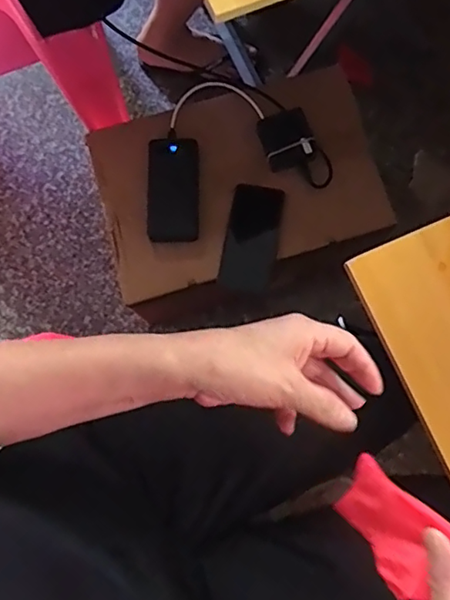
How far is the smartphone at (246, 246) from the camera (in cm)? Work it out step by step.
Opposite edges: (263, 186), (241, 293)
Physical size parallel to the image plane ≈ 16.0 cm
Apparent size = sqrt((263 - 241)^2 + (293 - 186)^2) = 109 px
Focal length ≈ 560 px
Depth = focal length * physical size / apparent size = 560 * 16.0 / 109 = 82.2 cm
